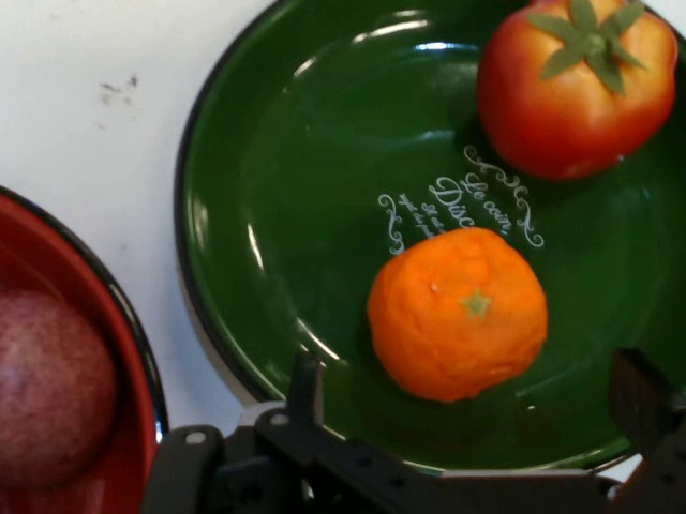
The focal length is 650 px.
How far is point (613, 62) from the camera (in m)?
0.230
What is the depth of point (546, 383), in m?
0.252
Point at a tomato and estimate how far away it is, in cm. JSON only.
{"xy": [577, 86], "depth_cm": 23.0}
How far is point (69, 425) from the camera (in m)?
0.209
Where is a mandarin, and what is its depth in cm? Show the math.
Location: (458, 313)
Opposite edges: (375, 353), (536, 277)
Size in the image = sqrt((536 - 375)^2 + (353 - 277)^2) = 178 px
Actual size: about 6.2 cm
Distance = focal length * actual size / size in the image = 650 * 6.2 / 178 = 22.6 cm
